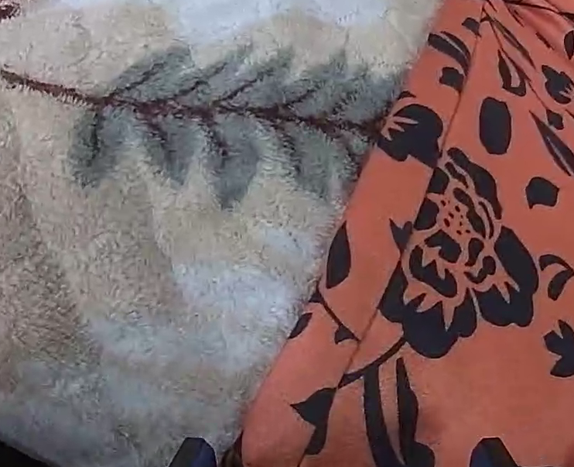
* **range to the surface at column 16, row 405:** 114 mm
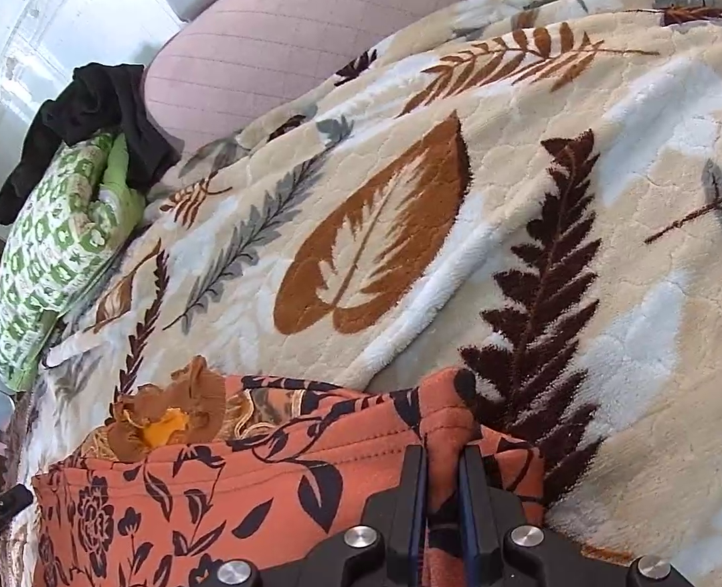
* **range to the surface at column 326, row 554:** 68 mm
